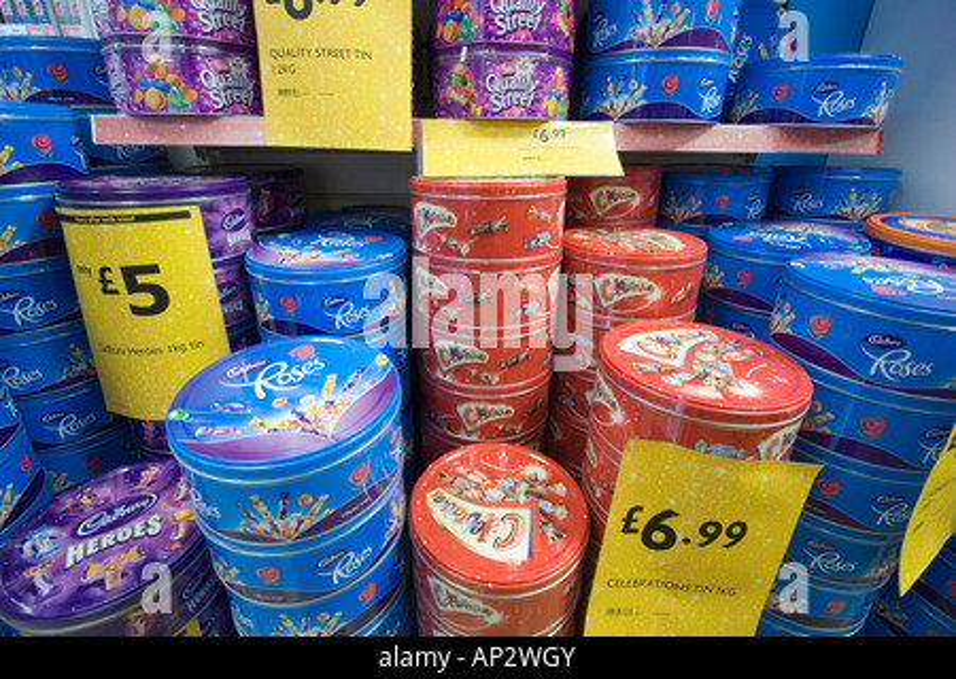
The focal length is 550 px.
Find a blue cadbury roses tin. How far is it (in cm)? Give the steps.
Location: (287, 438)
Opposite edges: (188, 476), (400, 393)
Size in the image = √((400 - 188)² + (476 - 393)²) = 228 px
True size ≈ 22.0 cm
Depth = focal length · true size / size in the image = 550 · 22.0 / 228 = 53.1 cm
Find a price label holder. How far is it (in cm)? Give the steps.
Location: (693, 542)
Opposite edges: (585, 631), (801, 463)
Size in the image = √((801 - 585)² + (631 - 463)²) = 274 px
True size ≈ 27.2 cm
Depth = focal length · true size / size in the image = 550 · 27.2 / 274 = 54.6 cm
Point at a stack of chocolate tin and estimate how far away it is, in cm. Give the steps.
Location: (485, 306)
Opposite edges: (479, 440), (491, 181)
Size in the image = √((491 - 479)² + (440 - 181)²) = 259 px
True size ≈ 34.9 cm
Depth = focal length · true size / size in the image = 550 · 34.9 / 259 = 74.1 cm
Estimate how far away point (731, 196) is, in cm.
88.9
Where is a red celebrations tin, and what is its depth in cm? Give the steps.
Location: (691, 395)
Opposite edges: (591, 402), (812, 389)
Size in the image = √((812 - 591)² + (402 - 389)²) = 221 px
True size ≈ 23.1 cm
Depth = focal length · true size / size in the image = 550 · 23.1 / 221 = 57.5 cm
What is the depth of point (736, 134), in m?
0.767
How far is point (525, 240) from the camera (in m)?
0.697
